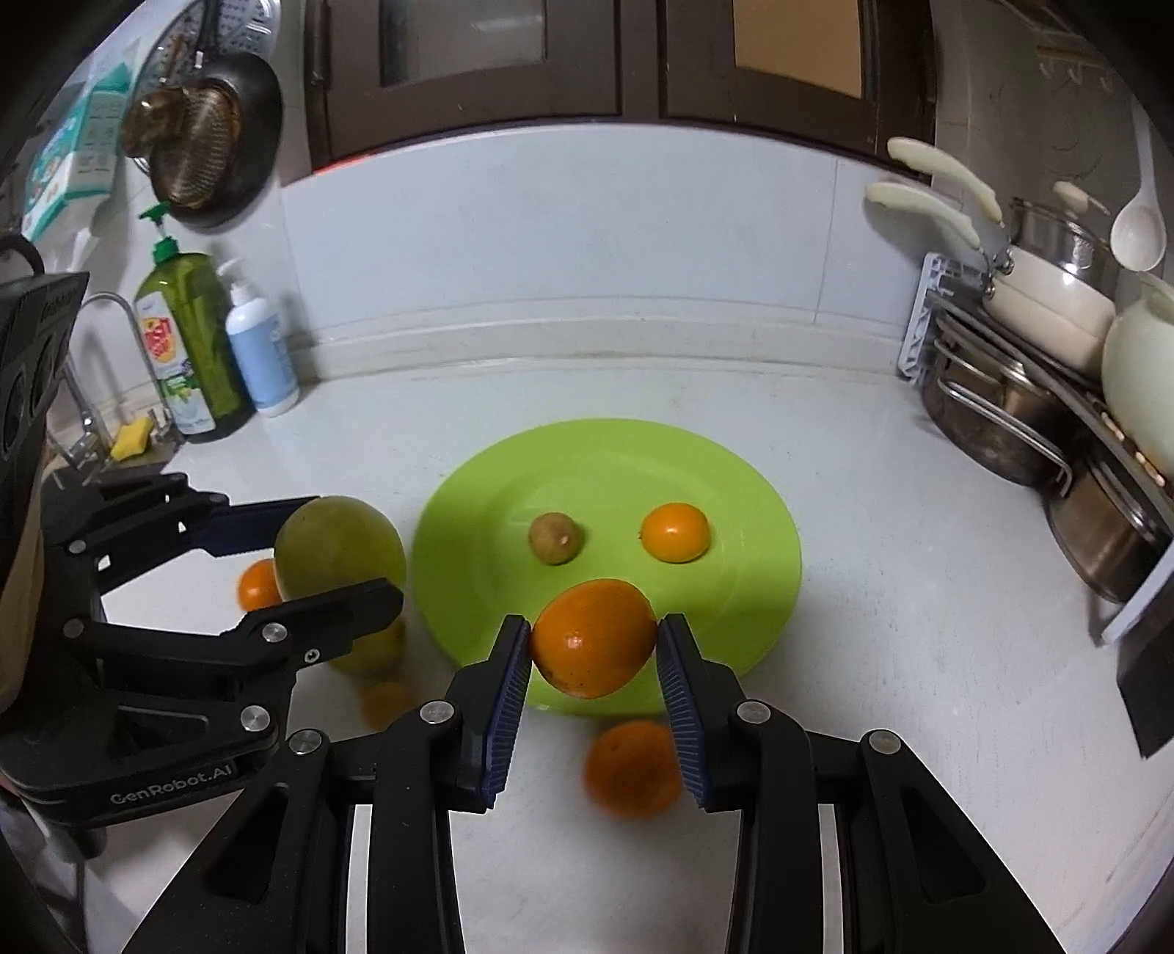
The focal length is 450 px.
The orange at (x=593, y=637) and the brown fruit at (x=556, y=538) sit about 13 centimetres from each other.
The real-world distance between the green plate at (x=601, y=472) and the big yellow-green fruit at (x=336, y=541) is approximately 20 centimetres.
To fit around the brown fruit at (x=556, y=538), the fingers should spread 3 centimetres.
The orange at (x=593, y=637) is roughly 3 centimetres across.
